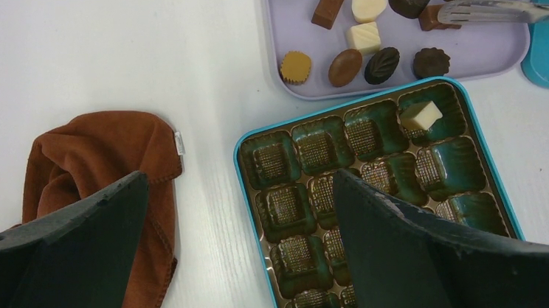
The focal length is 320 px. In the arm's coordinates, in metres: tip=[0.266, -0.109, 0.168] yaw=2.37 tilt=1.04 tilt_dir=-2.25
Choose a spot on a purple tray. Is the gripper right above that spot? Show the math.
Purple tray: at (487, 47)
Where the gripper would land: (263, 181)
Offset right in the picture ≈ 0.204 m
Offset up in the picture ≈ 0.117 m
Picture right, in the arm's axes = (cos(yaw), sin(yaw)) = (cos(2.37), sin(2.37)) = (-0.717, 0.697)
Picture up, in the arm's axes = (-sin(yaw), cos(yaw)) = (-0.697, -0.717)
Move = offset right × picture right + offset up × picture up = 0.204 × (-0.717, 0.697) + 0.117 × (-0.697, -0.717) = (-0.228, 0.058) m
Goal = tip + move = (0.266, -0.109) + (-0.228, 0.058) = (0.038, -0.051) m
Length of the move = √((-0.228)² + 0.058²) = 0.235 m
Lined up (within 0.02 m)? 0.235 ≥ 0.02, so no
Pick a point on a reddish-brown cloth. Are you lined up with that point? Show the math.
Reddish-brown cloth: at (111, 144)
Where the gripper would land: (263, 181)
Offset right in the picture ≈ -0.153 m
Offset up in the picture ≈ 0.037 m
Picture right, in the arm's axes = (cos(yaw), sin(yaw)) = (cos(2.37), sin(2.37)) = (-0.717, 0.697)
Picture up, in the arm's axes = (-sin(yaw), cos(yaw)) = (-0.697, -0.717)
Move = offset right × picture right + offset up × picture up = -0.153 × (-0.717, 0.697) + 0.037 × (-0.697, -0.717) = (0.084, -0.133) m
Goal = tip + move = (0.266, -0.109) + (0.084, -0.133) = (0.350, -0.242) m
Length of the move = √(0.084² + (-0.133)²) = 0.157 m
Lined up (within 0.02 m)? 0.157 ≥ 0.02, so no
